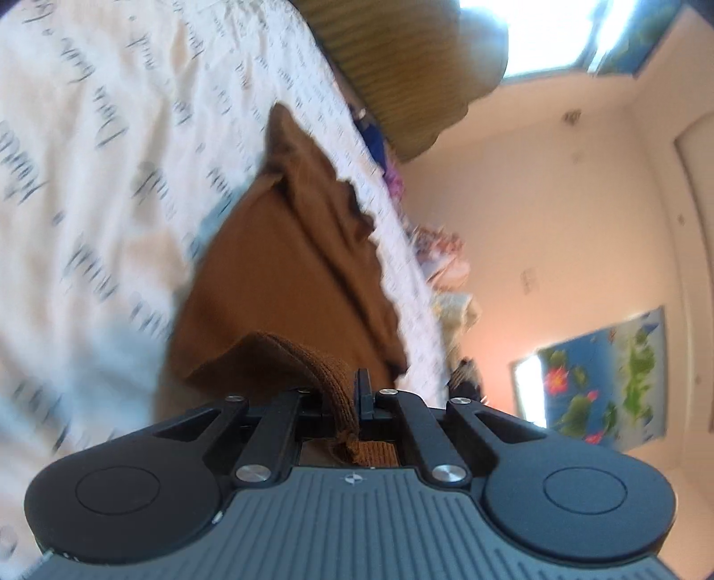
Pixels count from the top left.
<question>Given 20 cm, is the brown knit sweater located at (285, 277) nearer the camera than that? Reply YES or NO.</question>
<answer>NO</answer>
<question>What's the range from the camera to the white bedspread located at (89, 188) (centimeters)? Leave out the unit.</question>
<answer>12</answer>
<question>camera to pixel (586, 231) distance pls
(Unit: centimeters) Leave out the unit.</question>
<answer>212</answer>
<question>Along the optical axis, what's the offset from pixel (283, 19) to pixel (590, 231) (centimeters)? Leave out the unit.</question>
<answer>171</answer>
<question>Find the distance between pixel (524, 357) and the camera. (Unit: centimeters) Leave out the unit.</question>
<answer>235</answer>
